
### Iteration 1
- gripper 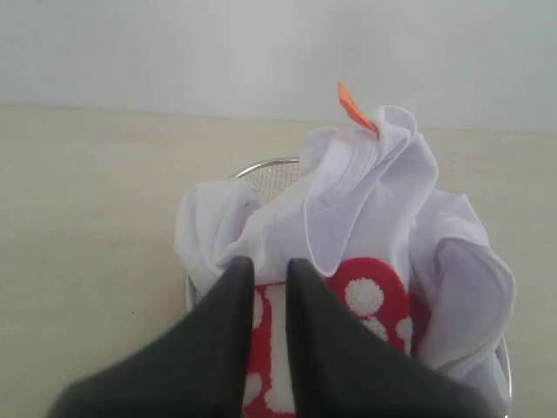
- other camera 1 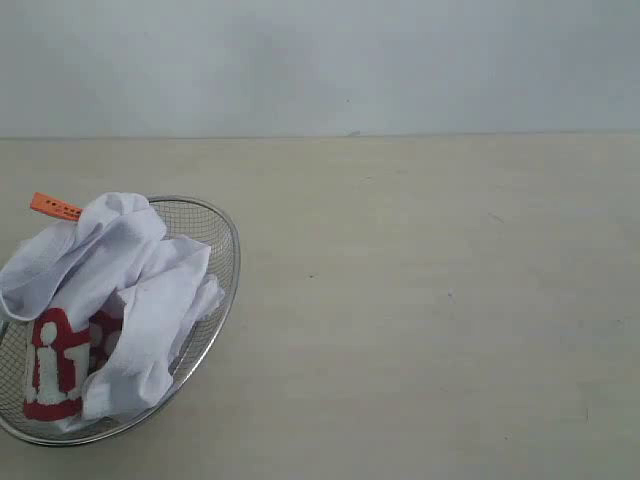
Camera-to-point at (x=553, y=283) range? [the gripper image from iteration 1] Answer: 0.408 m

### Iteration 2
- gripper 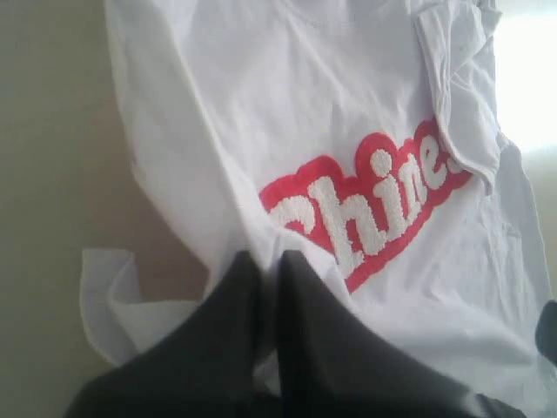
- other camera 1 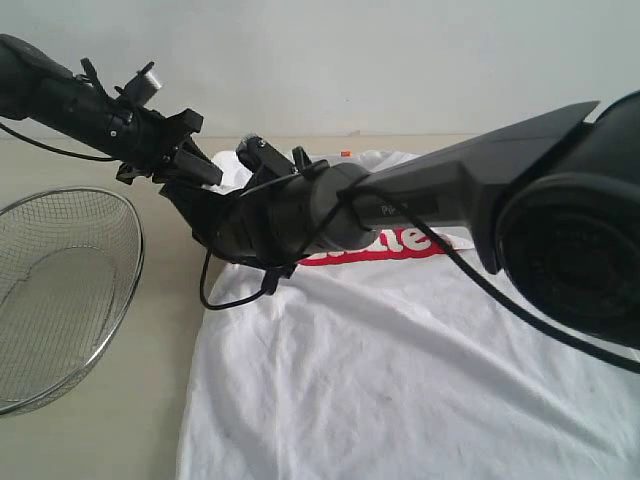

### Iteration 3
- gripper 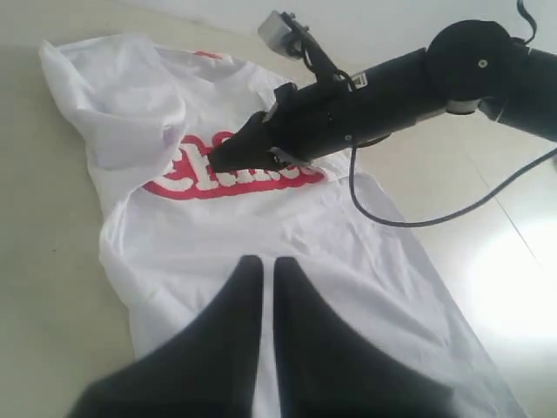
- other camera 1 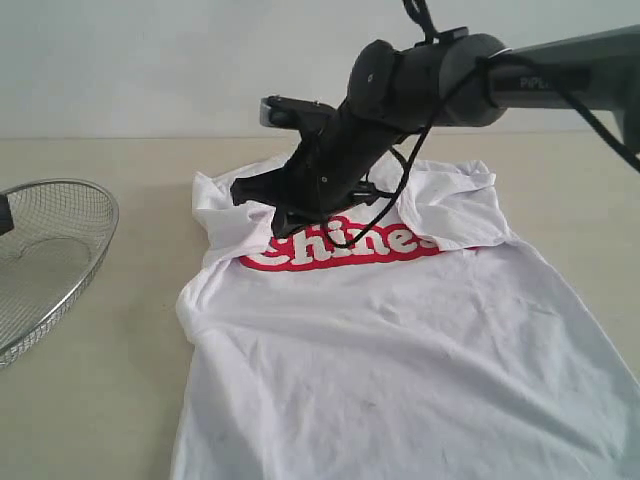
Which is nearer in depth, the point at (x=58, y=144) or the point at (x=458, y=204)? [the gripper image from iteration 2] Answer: the point at (x=58, y=144)
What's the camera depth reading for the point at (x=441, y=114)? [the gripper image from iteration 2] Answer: 0.321 m
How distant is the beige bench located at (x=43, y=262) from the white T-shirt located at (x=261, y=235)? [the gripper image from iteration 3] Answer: 0.217 m
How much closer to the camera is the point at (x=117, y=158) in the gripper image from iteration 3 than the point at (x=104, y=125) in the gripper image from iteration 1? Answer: 0.192 m
